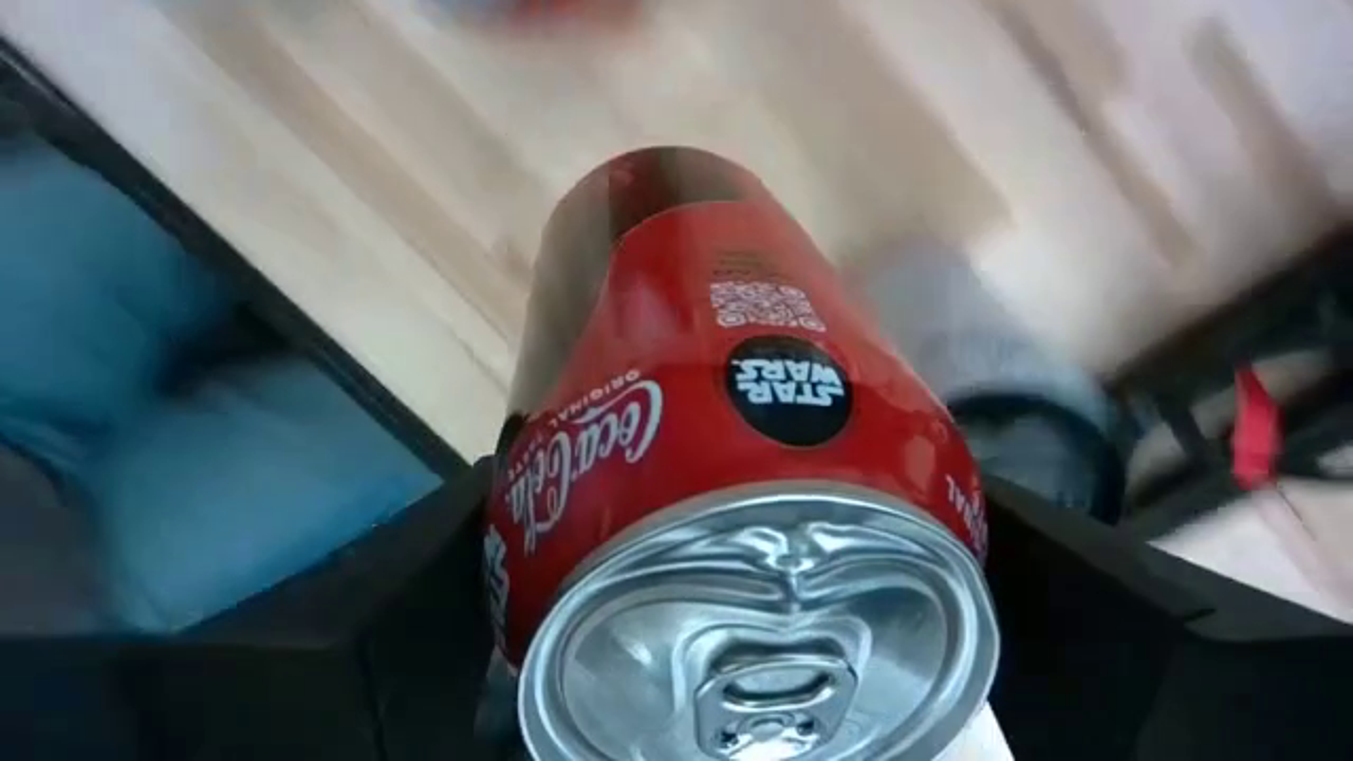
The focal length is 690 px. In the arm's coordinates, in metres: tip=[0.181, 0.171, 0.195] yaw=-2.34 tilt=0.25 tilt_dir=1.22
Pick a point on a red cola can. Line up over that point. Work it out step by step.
Red cola can: at (734, 535)
Going straight down, the gripper lands at: (739, 493)
Error right in the image ≈ 0.005 m
Error up in the image ≈ 0.024 m, ignoring height (the point only appears below the landing spot because of the viewpoint)
Image right, in the arm's axes = (cos(yaw), sin(yaw)) = (cos(-2.34), sin(-2.34)) = (-0.696, -0.718)
Image up, in the arm's axes = (-sin(yaw), cos(yaw)) = (0.718, -0.696)
Move = error right * image right + error up * image up = 0.005 * (-0.696, -0.718) + 0.024 * (0.718, -0.696) = (0.014, -0.020) m
New position = tip + move = (0.181, 0.171) + (0.014, -0.020) = (0.195, 0.151) m
Length of the move = sqrt(0.014^2 + (-0.020)^2) = 0.024 m
Lined up to begin with (within 0.02 m)? 0.024 >= 0.02, so no
